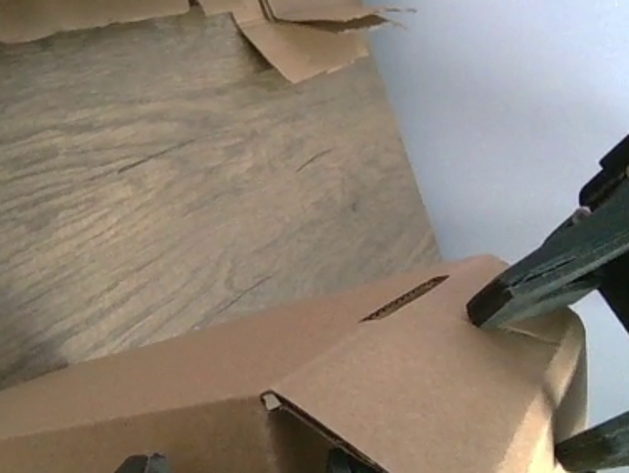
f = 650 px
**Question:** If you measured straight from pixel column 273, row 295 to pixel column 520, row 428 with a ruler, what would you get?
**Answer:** 345 millimeters

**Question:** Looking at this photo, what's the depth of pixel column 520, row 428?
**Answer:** 116 millimeters

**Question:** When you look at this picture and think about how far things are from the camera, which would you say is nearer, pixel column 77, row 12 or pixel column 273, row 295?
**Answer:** pixel column 77, row 12

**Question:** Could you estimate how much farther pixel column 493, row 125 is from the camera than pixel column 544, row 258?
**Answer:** 605 millimeters

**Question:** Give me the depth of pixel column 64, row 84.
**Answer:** 334 millimeters

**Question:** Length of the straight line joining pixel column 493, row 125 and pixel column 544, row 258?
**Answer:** 636 millimeters

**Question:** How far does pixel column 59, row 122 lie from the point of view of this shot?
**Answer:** 325 millimeters

